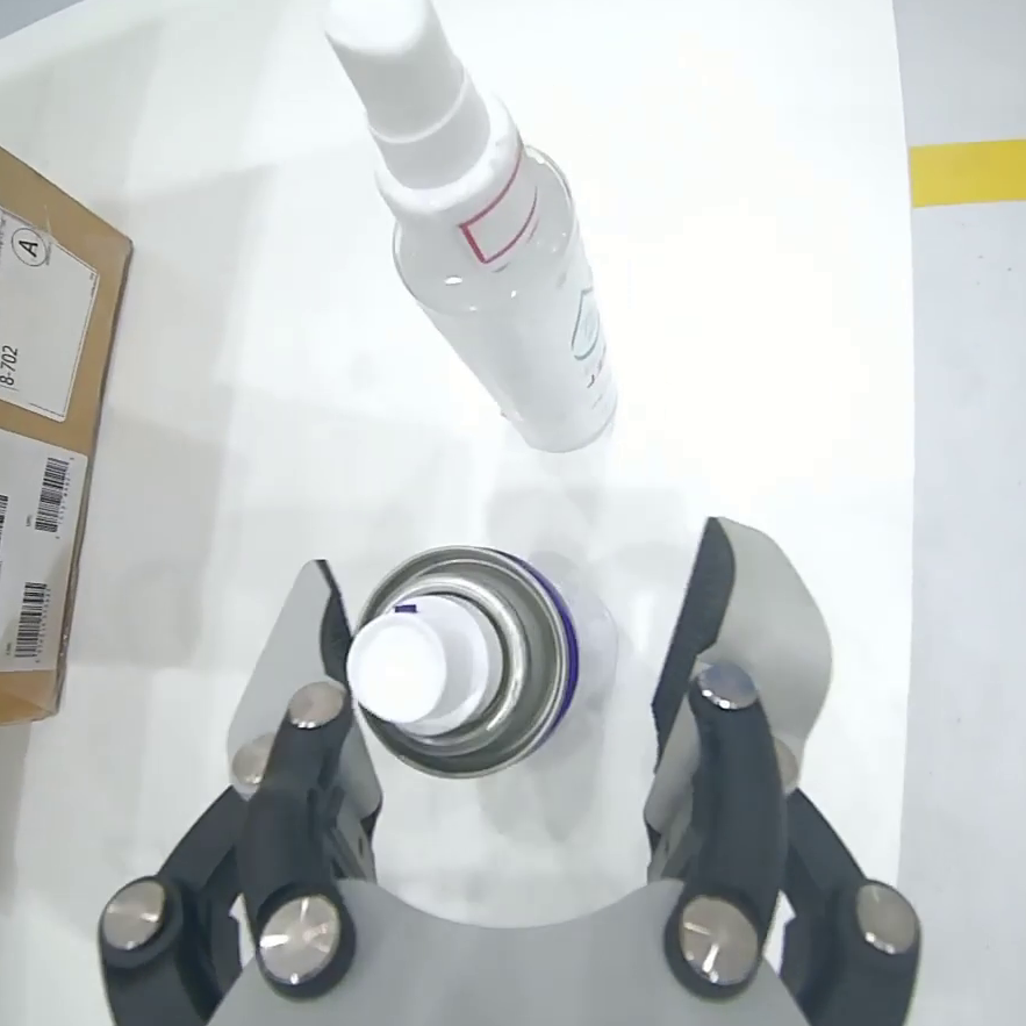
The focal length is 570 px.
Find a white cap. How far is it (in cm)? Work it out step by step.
Location: (427, 112)
Endpoints: (359, 96), (453, 53)
Size in pixels = √((453 - 359)² + (96 - 53)²) = 103 px
Real size ≈ 1.5 cm
Distance = focal length × real size / size in pixels = 570 × 1.5 / 103 = 8.3 cm
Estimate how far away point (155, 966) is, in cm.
6.5
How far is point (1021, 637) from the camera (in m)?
0.690
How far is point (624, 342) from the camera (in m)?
0.203
